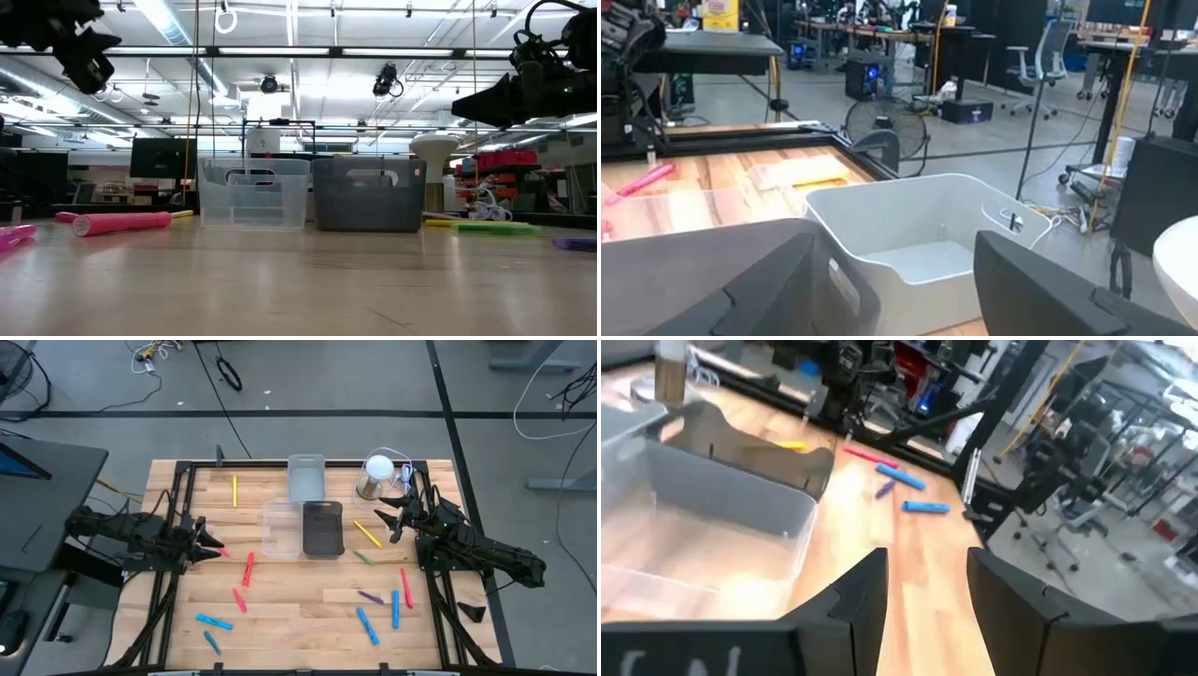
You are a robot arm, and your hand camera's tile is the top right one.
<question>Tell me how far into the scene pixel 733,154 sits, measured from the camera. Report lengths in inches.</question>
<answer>28.8 in</answer>
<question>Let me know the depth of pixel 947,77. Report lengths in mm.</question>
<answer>5139 mm</answer>
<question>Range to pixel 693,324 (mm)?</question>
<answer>59 mm</answer>
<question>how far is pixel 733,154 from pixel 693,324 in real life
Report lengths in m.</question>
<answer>0.721 m</answer>
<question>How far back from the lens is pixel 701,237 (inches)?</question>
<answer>12.4 in</answer>
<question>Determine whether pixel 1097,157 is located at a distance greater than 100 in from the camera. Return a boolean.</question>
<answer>true</answer>
